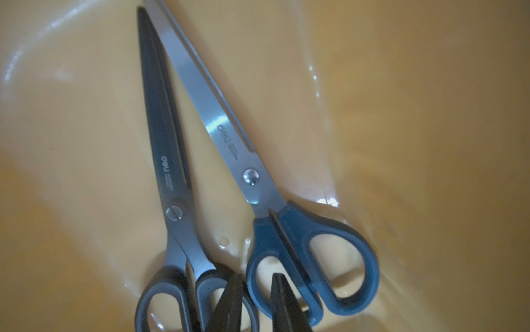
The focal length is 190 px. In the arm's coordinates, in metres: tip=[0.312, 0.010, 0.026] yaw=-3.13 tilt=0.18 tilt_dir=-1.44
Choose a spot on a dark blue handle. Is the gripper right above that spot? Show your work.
Dark blue handle: at (304, 225)
Where the gripper would land: (260, 270)
Offset right in the picture ≈ 0.021 m
Offset up in the picture ≈ 0.025 m
Picture right, in the arm's axes = (cos(yaw), sin(yaw)) = (cos(-3.13), sin(-3.13)) = (-1.000, -0.012)
Picture up, in the arm's axes = (-sin(yaw), cos(yaw)) = (0.012, -1.000)
Move = offset right × picture right + offset up × picture up = 0.021 × (-1.000, -0.012) + 0.025 × (0.012, -1.000) = (-0.021, -0.025) m
Target = tip + move = (0.312, 0.010) + (-0.021, -0.025) = (0.291, -0.015) m
Length of the move = √((-0.021)² + (-0.025)²) = 0.033 m
Lined up (within 0.02 m)? 0.033 ≥ 0.02, so no
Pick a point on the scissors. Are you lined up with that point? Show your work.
Scissors: at (286, 226)
Where the gripper would land: (260, 270)
Offset right in the picture ≈ 0.012 m
Offset up in the picture ≈ 0.024 m
Picture right, in the arm's axes = (cos(yaw), sin(yaw)) = (cos(-3.13), sin(-3.13)) = (-1.000, -0.012)
Picture up, in the arm's axes = (-sin(yaw), cos(yaw)) = (0.012, -1.000)
Move = offset right × picture right + offset up × picture up = 0.012 × (-1.000, -0.012) + 0.024 × (0.012, -1.000) = (-0.012, -0.024) m
Target = tip + move = (0.312, 0.010) + (-0.012, -0.024) = (0.300, -0.014) m
Length of the move = √((-0.012)² + (-0.024)²) = 0.027 m
Lined up (within 0.02 m)? 0.027 ≥ 0.02, so no
